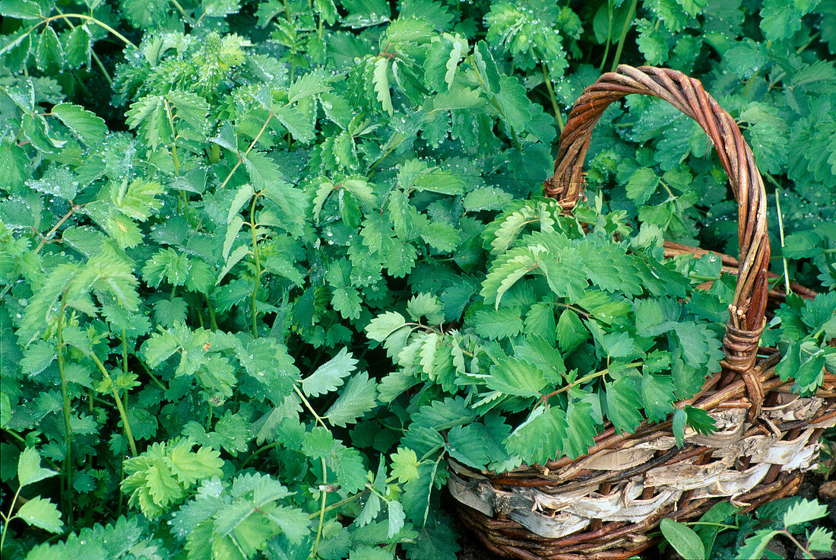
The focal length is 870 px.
Operator: For this image, determine the depth of the green leaf located at (539,435). Answer in inches. A rough figure will do. Format: JSON
Robot: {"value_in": 18}
Operator: What is the distance between the green leaf located at (539,435) and the plant stem located at (65,418), measured point to point (inches)? A rough figure will do. Format: JSON
Robot: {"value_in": 10}
Operator: Along the viewing direction, how far away is the plant stem located at (65,418) (inches)? A rough figure will do. Format: JSON
Robot: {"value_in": 18}
Operator: Tell me the distance from the viewpoint to the braided handle located at (736,173). Answer in inches. A rough figure will do. Format: JSON
Robot: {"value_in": 19}
